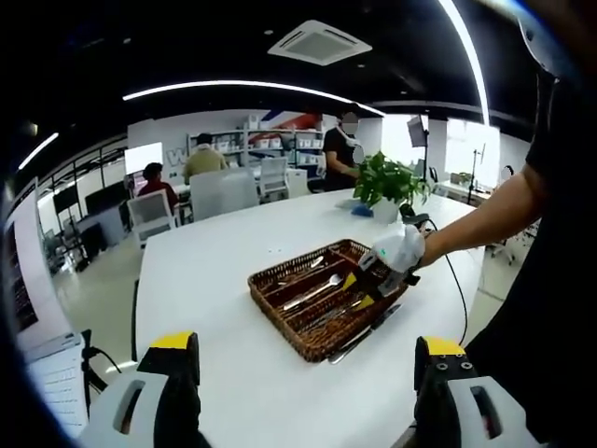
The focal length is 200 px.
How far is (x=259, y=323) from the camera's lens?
1.261 ft

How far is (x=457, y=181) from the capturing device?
3.07 metres

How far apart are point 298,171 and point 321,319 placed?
3.13 metres

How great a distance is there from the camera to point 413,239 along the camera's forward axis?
257mm

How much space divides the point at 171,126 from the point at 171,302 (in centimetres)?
564.6

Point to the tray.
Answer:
[271,303]

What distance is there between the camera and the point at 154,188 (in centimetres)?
159.2

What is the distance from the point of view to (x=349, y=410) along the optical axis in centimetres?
21.5

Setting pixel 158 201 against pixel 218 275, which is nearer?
pixel 218 275

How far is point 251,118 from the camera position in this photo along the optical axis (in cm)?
438.5

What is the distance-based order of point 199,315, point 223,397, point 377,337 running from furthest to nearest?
point 199,315 → point 377,337 → point 223,397

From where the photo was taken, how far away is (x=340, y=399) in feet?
0.77

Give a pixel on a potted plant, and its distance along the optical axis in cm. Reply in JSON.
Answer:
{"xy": [391, 187], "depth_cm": 79.0}

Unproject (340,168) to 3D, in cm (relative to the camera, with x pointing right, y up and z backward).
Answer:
(24.2, 61.7, -153.9)

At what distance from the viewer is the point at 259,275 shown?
0.47 meters

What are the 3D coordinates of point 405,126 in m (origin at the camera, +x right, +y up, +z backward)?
(2.702, 3.331, -4.444)

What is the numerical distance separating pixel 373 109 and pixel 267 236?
594.1 cm

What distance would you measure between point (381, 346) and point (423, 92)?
532.6cm

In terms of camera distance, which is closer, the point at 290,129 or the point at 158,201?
the point at 158,201
